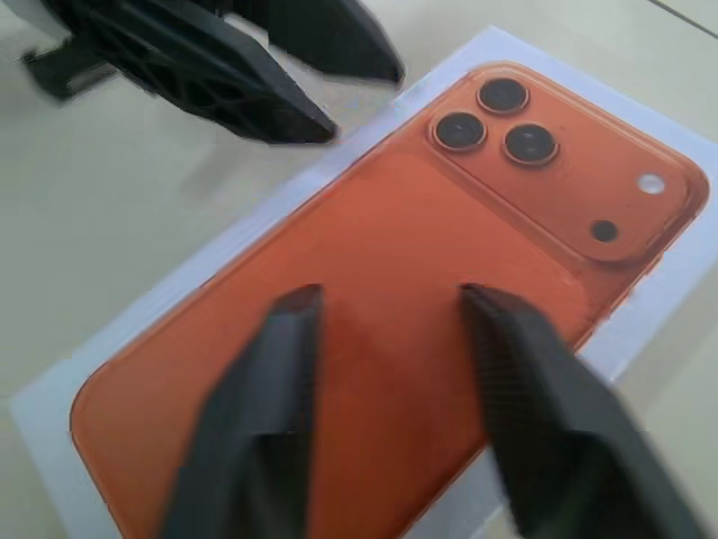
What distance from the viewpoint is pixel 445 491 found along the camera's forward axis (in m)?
0.086

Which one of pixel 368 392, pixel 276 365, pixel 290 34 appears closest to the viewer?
pixel 276 365

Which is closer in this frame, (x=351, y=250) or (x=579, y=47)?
(x=351, y=250)

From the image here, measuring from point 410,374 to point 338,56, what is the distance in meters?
0.092

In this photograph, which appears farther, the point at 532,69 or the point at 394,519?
the point at 532,69

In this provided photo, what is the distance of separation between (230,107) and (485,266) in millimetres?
78

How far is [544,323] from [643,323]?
0.173 feet

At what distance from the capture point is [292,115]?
0.114 meters

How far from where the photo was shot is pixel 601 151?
128 mm

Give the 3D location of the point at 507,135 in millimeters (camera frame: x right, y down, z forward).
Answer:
(47, -41, 135)

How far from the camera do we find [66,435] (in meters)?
0.104

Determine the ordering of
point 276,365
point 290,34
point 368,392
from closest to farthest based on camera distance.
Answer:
1. point 276,365
2. point 368,392
3. point 290,34

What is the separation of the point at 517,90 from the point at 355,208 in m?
0.071

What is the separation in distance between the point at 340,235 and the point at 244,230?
3.5 cm

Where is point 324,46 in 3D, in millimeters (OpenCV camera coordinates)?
(-8, -65, 129)

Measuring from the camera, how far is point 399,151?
13.8 centimetres

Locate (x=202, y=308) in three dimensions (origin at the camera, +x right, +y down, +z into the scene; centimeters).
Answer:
(-3.8, 1.0, 11.1)

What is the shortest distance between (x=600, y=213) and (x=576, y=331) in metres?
0.037

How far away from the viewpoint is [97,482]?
95mm

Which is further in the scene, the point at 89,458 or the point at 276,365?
the point at 89,458

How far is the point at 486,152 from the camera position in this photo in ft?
0.439

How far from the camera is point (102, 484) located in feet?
0.307

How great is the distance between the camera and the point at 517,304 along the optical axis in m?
0.080
